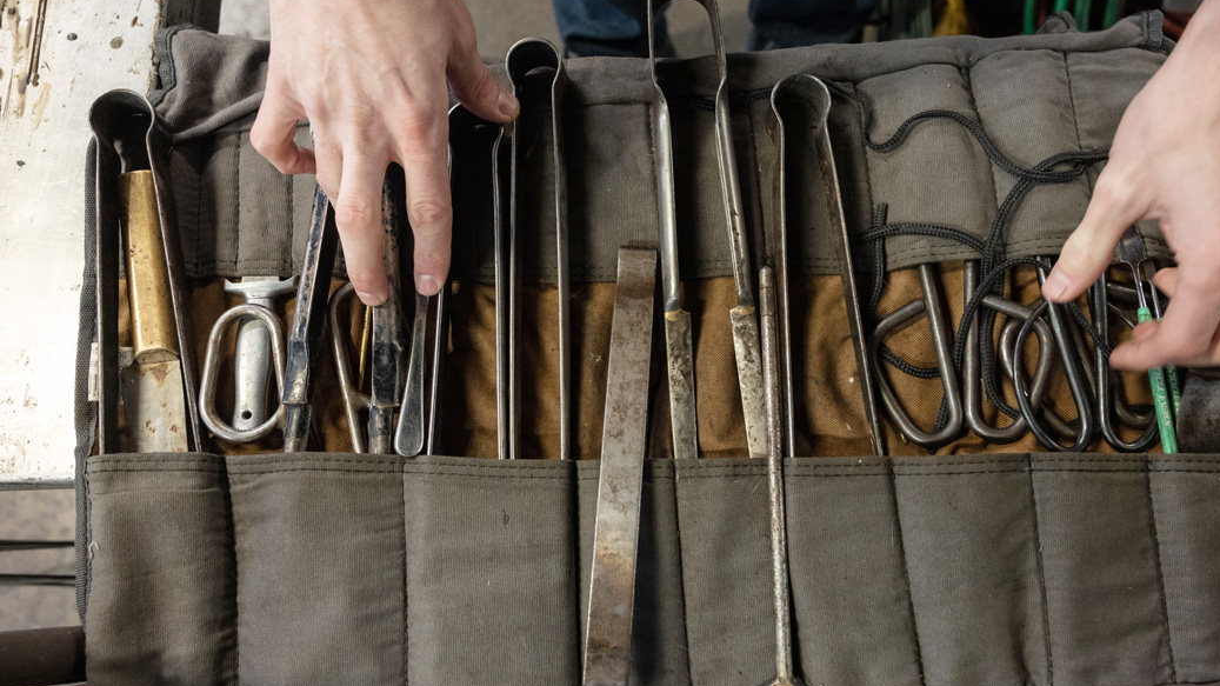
Measure the canvas tool roll @ x=866, y=532 to the metal tweezers @ x=740, y=259, straight line.
A: 0.218 meters B: 0.155 meters
Answer:
B
How much is the distance from the green handled tool @ x=1155, y=375 to point x=590, y=141?
A: 0.478 meters B: 0.235 meters C: 0.335 meters D: 0.683 meters
Answer:
C
Given 1 meter, is the green handled tool @ x=1155, y=375 nearer the camera than that?
A: Yes B: No
Answer:
A
